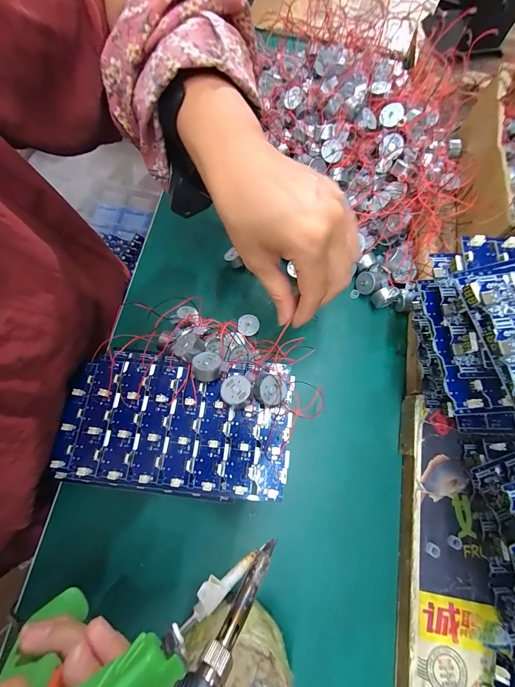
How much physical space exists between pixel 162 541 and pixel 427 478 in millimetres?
229

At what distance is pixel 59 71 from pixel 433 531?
17.55 inches

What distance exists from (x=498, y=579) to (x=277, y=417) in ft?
0.664

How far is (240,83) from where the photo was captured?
0.631 ft

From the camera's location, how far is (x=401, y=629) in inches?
8.59

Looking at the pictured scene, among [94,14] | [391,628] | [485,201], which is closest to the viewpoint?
[94,14]

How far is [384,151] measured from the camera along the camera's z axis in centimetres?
31.0

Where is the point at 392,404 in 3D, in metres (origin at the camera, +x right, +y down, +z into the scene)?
(0.132, 0.060, 0.283)

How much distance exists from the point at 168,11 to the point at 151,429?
28.1cm

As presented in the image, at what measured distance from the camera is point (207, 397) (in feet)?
0.784

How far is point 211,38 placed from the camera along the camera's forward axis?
179 mm

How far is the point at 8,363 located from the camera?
0.649ft

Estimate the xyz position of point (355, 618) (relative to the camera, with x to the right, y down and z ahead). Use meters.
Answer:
(0.079, 0.221, 0.232)

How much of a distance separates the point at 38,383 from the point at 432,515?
0.328 meters

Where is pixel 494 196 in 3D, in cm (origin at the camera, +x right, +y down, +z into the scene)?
(21.5, -13.3, 26.3)

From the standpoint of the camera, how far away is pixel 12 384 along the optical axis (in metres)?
0.205

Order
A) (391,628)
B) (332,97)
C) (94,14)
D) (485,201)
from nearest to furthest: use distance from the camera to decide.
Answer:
(94,14) → (391,628) → (485,201) → (332,97)

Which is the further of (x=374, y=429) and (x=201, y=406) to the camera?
(x=374, y=429)

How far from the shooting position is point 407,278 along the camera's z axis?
1.007 feet

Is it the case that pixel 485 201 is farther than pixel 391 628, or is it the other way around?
pixel 485 201

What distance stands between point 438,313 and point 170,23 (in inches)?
10.34

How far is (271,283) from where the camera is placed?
0.686 feet

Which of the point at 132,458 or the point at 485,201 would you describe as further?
the point at 485,201
